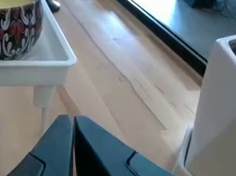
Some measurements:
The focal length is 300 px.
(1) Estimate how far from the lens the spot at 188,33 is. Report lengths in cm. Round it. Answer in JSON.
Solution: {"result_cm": 294}
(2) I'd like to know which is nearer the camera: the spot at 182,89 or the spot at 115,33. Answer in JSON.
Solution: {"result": "spot at 182,89"}
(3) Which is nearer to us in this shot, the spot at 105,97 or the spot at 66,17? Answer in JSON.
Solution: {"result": "spot at 105,97"}
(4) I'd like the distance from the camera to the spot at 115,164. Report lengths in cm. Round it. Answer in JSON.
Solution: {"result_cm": 7}
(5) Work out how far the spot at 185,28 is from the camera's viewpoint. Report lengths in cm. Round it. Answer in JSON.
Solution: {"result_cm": 304}
